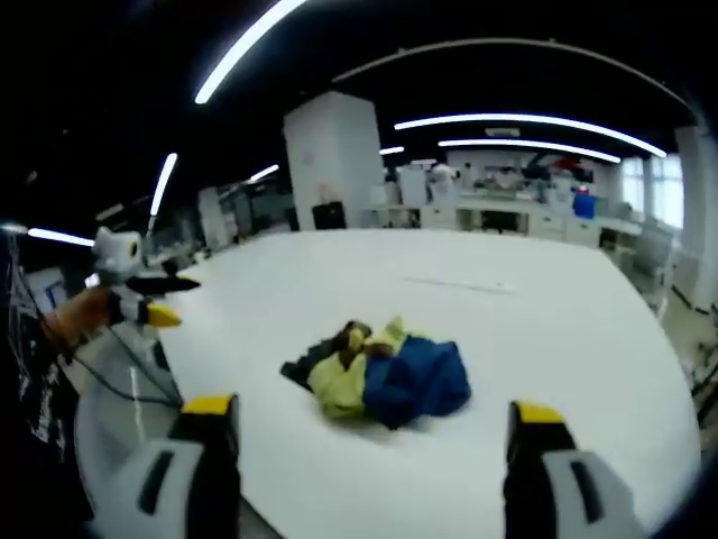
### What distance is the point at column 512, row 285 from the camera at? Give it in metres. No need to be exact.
About 0.51 m.

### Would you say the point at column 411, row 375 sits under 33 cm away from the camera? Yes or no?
yes

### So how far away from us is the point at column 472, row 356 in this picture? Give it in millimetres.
I'd say 322 mm.

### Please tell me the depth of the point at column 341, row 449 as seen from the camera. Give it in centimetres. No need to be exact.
21 cm or so.

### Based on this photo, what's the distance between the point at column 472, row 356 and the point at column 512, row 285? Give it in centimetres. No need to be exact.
Roughly 29 cm in a straight line.

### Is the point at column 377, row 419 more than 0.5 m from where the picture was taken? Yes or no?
no

